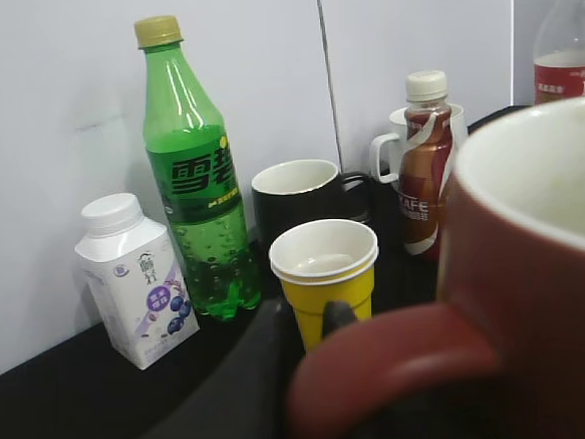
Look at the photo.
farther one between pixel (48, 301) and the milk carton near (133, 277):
Pixel (48, 301).
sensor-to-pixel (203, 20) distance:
17.4 inches.
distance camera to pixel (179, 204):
14.4 inches.
